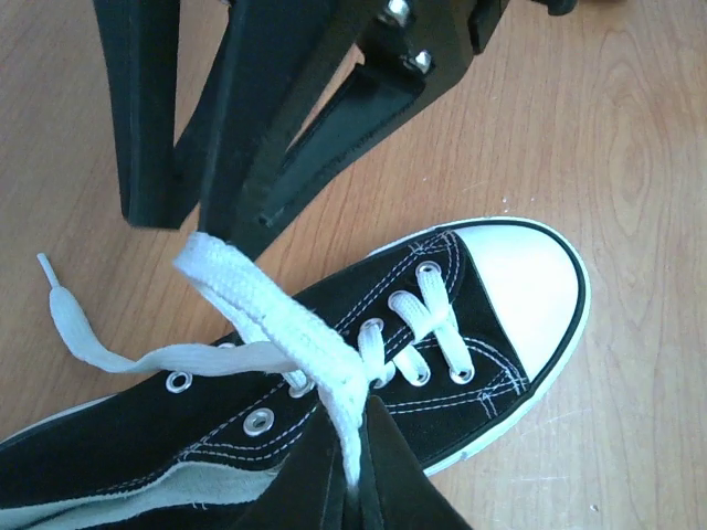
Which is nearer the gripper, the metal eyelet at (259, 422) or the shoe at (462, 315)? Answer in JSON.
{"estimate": "metal eyelet"}

